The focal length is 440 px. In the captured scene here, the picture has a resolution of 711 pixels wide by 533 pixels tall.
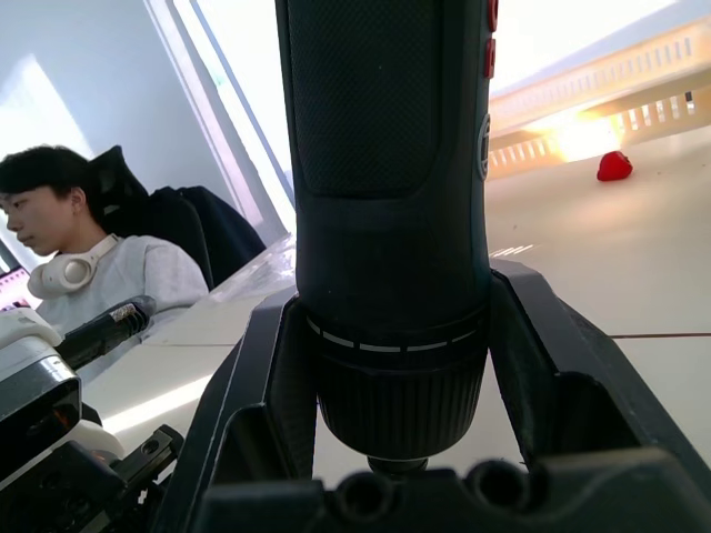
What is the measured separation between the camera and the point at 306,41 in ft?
0.21

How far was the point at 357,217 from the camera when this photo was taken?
7.0 centimetres

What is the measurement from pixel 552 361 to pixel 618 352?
0.01m

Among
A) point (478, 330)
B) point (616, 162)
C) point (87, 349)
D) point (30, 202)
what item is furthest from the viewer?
point (30, 202)

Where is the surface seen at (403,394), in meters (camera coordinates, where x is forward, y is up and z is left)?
(0.080, -0.024, -0.009)

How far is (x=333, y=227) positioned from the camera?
0.07m

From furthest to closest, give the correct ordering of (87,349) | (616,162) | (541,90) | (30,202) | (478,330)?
(30,202) → (541,90) → (616,162) → (87,349) → (478,330)

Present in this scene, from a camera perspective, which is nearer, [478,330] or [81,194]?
[478,330]

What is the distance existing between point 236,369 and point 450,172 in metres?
0.04

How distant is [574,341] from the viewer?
0.06 meters

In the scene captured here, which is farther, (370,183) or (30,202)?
(30,202)

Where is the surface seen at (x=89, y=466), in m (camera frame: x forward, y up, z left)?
(0.172, -0.081, 0.106)

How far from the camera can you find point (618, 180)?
45.4 centimetres

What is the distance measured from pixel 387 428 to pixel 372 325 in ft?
0.08

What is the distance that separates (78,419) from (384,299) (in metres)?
0.15

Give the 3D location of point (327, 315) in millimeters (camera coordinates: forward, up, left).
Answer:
(79, -9, 5)

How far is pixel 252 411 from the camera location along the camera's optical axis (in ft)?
0.20

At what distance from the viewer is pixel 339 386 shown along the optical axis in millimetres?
83

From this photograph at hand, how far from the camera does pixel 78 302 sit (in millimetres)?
1005

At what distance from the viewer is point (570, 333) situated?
65mm

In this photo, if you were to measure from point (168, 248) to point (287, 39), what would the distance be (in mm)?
953
